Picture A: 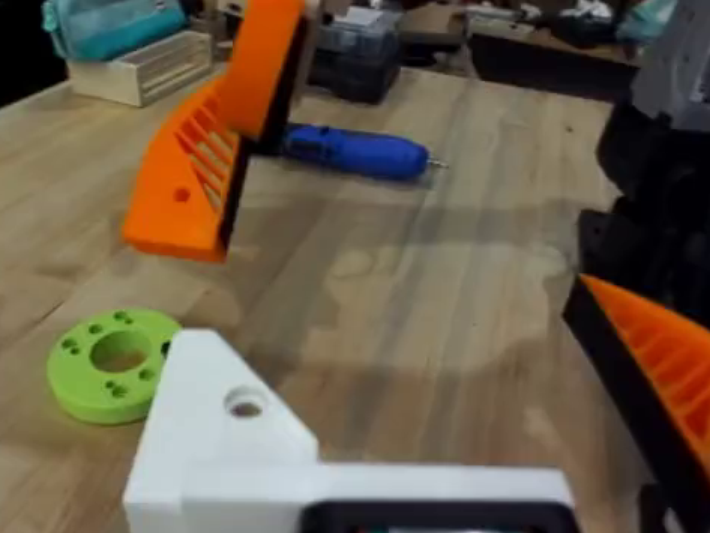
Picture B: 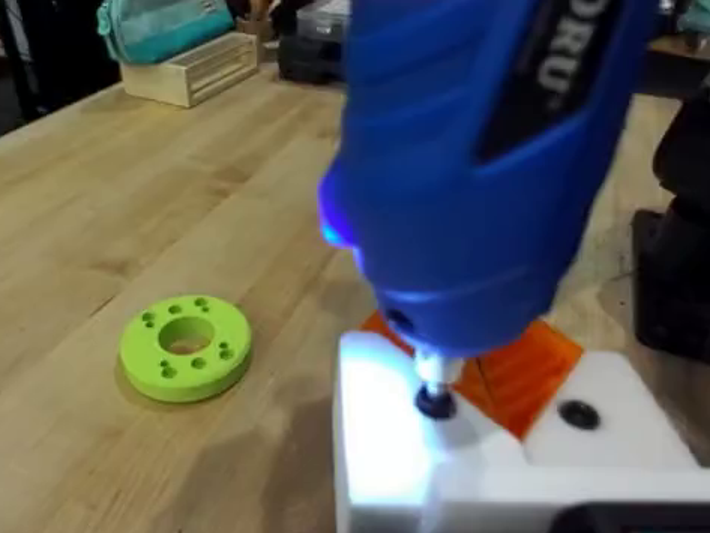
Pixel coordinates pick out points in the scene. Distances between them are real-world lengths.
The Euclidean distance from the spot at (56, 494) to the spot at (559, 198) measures 12.0 inches.
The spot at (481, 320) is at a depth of 4.9 inches.
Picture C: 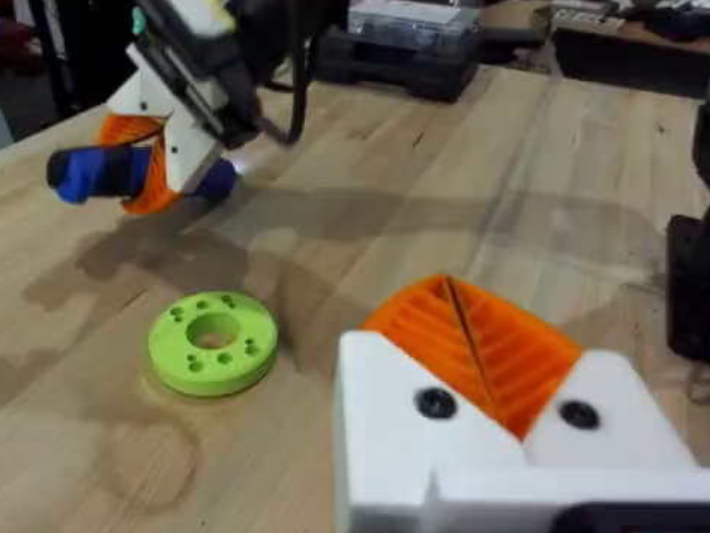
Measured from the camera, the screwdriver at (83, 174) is 15.4 inches away.
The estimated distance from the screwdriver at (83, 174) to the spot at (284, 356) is 7.9 inches.
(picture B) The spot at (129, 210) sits 20.5 inches from the camera.
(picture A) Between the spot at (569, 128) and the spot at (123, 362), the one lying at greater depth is the spot at (569, 128).
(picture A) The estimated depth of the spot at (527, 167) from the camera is 26.9 inches.
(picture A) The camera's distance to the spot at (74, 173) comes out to 21.9 inches.
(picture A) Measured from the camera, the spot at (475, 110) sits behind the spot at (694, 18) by 18.1 inches.
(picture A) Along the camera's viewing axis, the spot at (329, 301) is 17.3 inches out.
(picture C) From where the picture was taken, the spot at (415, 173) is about 24.4 inches away.
